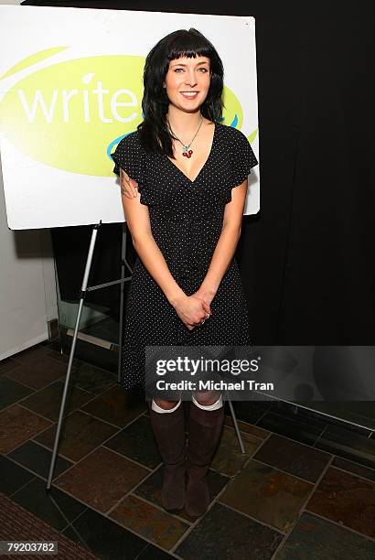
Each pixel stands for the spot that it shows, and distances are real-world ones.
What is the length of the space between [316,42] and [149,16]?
59 centimetres

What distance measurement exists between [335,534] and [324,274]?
0.94 meters

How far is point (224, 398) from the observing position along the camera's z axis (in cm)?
202

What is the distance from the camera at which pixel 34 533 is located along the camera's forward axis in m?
1.70

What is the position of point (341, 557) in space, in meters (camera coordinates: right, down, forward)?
(0.51, 0.91, 1.63)

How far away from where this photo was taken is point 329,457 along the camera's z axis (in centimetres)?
208

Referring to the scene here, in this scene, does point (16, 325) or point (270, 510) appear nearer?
point (270, 510)

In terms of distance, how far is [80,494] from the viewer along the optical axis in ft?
6.18

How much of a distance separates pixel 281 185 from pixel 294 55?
474mm

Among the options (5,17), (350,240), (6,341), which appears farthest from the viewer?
(6,341)

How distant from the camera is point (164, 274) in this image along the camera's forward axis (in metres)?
1.52

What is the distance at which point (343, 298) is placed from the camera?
6.43ft

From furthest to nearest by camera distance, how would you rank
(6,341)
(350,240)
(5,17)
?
(6,341) → (350,240) → (5,17)

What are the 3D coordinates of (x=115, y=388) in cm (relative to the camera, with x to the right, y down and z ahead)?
(-38, 57, 258)

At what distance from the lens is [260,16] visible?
1834 mm

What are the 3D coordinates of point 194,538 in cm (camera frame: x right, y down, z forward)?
(2, 89, 169)

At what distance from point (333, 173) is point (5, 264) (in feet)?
5.93

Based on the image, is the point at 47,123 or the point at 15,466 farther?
the point at 15,466

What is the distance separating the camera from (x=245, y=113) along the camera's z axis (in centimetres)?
181

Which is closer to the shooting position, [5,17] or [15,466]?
[5,17]

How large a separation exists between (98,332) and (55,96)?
1.53 meters

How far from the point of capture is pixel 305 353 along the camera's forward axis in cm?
217

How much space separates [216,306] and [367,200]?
71cm
